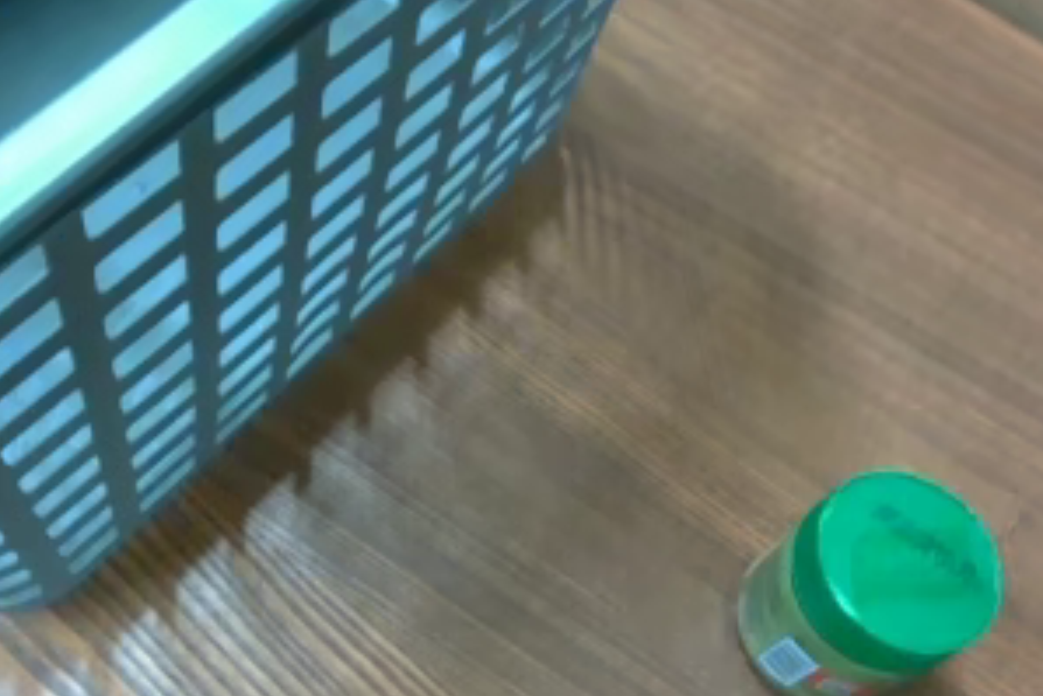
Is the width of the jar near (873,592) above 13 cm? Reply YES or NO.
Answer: NO
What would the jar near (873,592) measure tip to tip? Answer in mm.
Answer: 95 mm
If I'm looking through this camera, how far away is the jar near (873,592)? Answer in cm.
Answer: 37.4 cm
